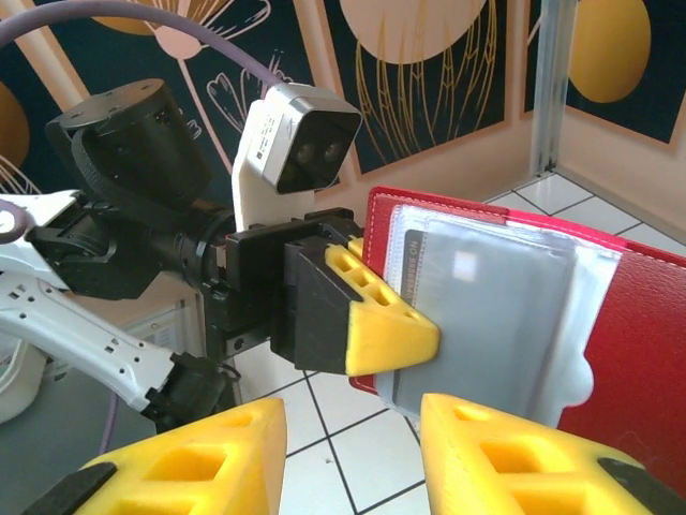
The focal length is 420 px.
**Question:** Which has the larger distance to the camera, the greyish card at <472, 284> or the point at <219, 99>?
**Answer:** the point at <219, 99>

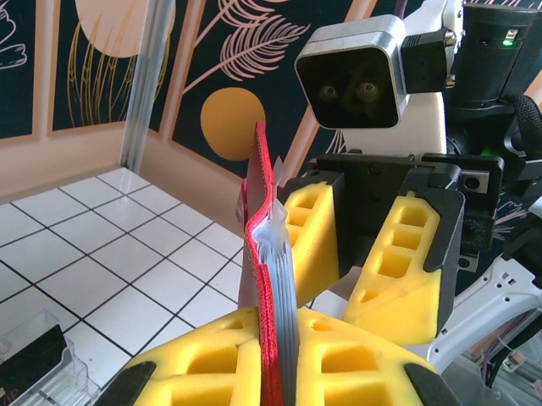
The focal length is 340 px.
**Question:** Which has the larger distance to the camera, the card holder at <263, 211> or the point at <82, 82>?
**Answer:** the point at <82, 82>

